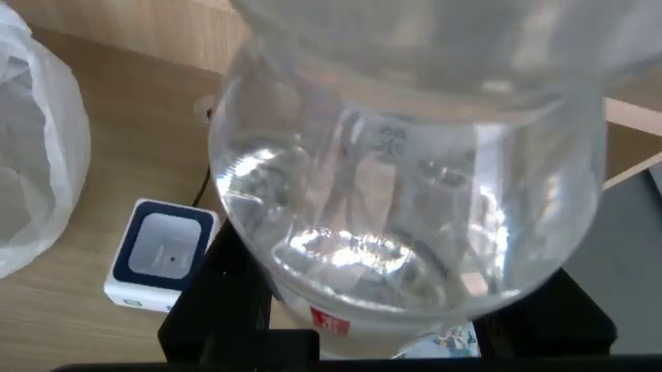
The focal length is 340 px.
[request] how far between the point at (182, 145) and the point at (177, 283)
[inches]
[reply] About 9.7 inches.
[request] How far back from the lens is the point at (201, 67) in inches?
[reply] I'd estimate 23.5 inches.
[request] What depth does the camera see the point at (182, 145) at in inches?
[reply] The camera is 20.9 inches from the point at (182, 145).
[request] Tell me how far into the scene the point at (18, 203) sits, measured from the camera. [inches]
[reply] The point at (18, 203) sits about 16.2 inches away.
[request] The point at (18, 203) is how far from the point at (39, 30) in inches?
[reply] Close to 13.4 inches.
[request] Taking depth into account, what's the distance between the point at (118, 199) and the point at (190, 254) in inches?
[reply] Just about 6.5 inches.
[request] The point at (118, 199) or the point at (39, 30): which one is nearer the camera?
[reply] Looks like the point at (118, 199).
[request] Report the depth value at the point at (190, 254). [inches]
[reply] That's 15.2 inches.
